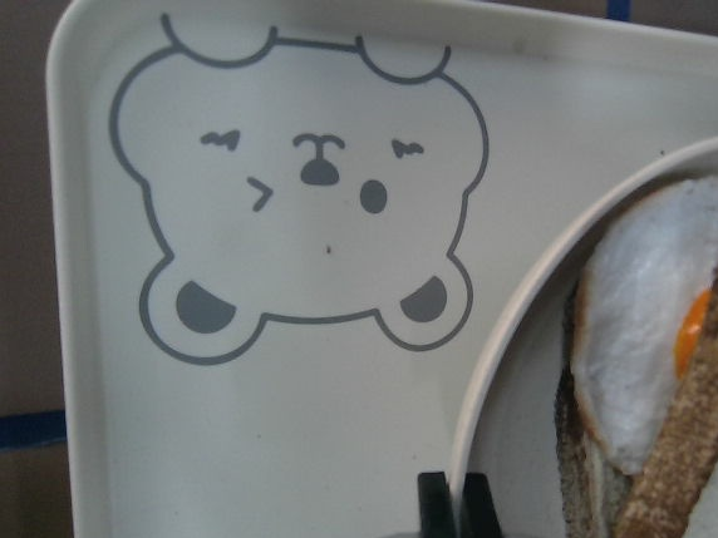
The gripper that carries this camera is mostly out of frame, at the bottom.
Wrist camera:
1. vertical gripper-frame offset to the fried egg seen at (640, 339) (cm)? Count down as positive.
-4.7
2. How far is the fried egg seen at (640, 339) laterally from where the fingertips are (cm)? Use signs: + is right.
5.2
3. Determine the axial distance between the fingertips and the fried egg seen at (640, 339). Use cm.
0.5
